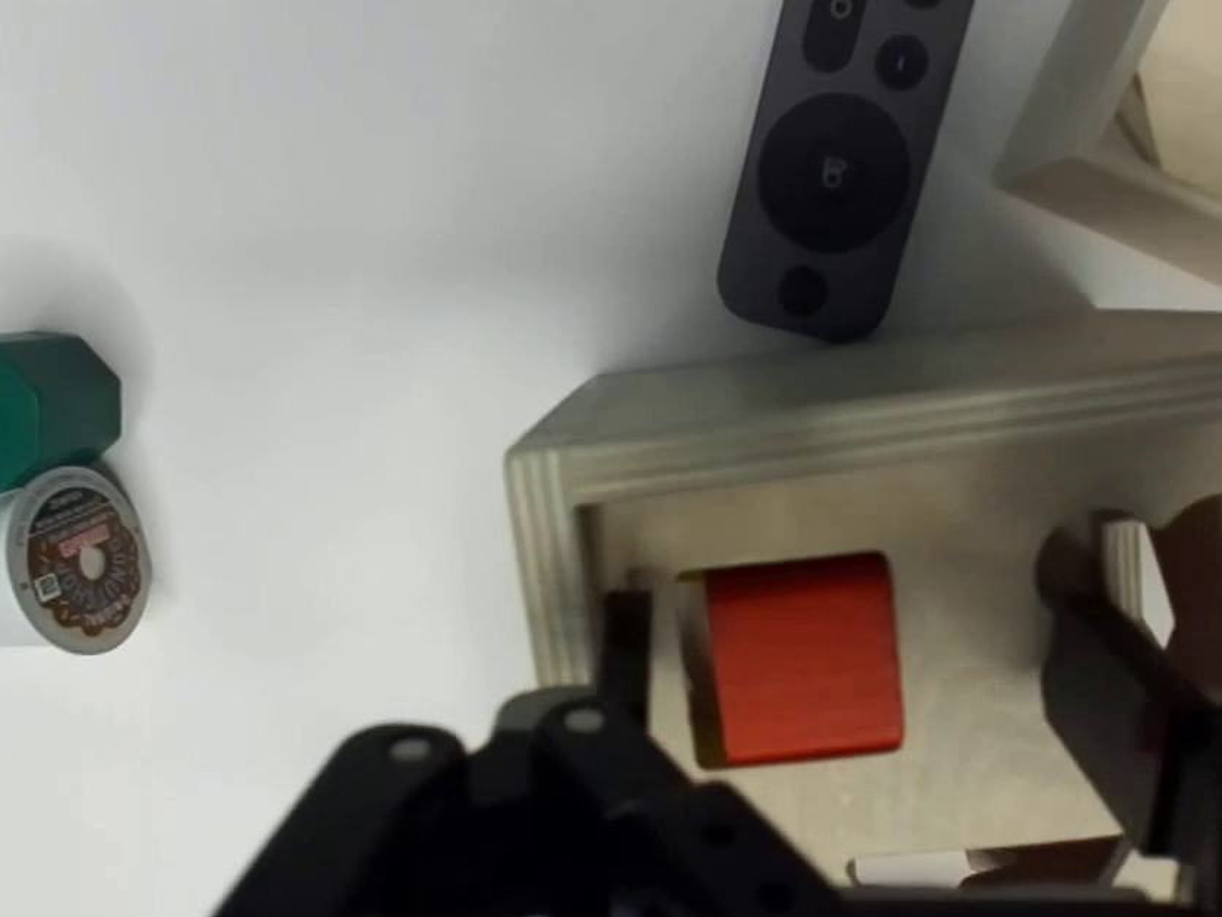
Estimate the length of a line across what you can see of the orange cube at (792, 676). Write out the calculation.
Physical span ≈ 3.2 cm
Edges: (782, 562), (801, 760)
Span in pixels = sqrt((801 - 782)^2 + (760 - 562)^2) = 199 px
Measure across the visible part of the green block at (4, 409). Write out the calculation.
Physical span ≈ 3.8 cm
Edges: (0, 335), (10, 491)
Span in pixels = sqrt((10 - 0)^2 + (491 - 335)^2) = 156 px
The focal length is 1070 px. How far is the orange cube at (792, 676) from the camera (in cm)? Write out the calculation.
Depth = focal length * physical span / span in pixels = 1070 * 3.2 / 199 = 17.2 cm
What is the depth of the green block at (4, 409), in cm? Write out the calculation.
Depth = focal length * physical span / span in pixels = 1070 * 3.8 / 156 = 26.1 cm
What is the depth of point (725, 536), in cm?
17.7
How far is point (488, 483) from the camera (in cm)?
30.3
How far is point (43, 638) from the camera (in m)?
0.27
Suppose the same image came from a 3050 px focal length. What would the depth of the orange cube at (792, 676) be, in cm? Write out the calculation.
Depth = focal length * physical span / span in pixels = 3050 * 3.2 / 199 = 49.0 cm
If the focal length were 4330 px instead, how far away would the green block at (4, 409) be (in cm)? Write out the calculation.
Depth = focal length * physical span / span in pixels = 4330 * 3.8 / 156 = 105.5 cm
